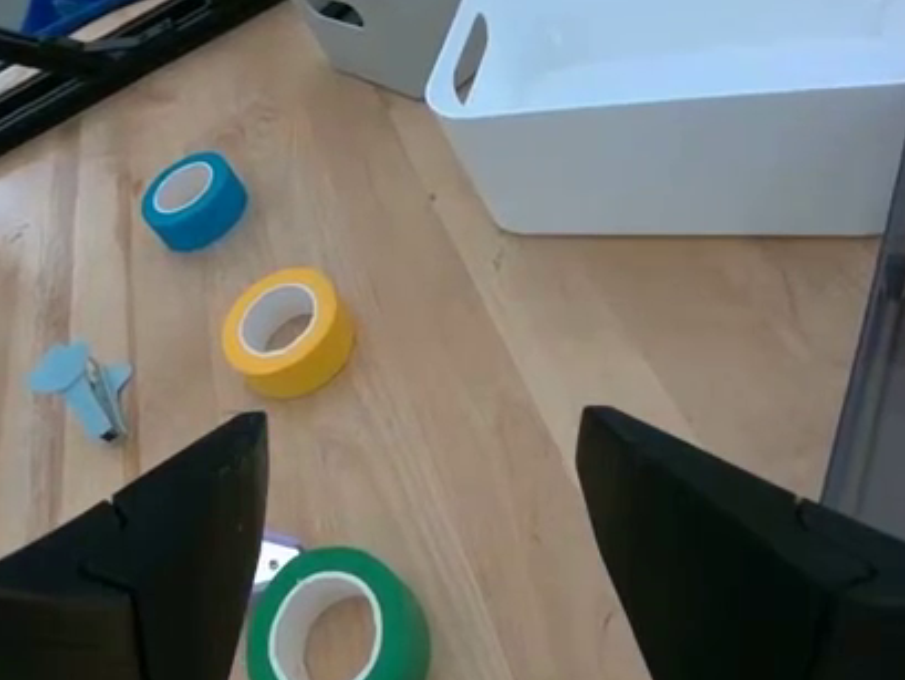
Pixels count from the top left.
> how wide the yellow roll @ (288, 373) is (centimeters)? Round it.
Roughly 6cm.
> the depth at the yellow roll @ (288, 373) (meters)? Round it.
Roughly 0.33m.
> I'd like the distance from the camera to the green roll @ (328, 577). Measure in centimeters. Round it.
Roughly 26cm.
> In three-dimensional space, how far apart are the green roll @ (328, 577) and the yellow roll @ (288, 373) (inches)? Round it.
Roughly 4in.
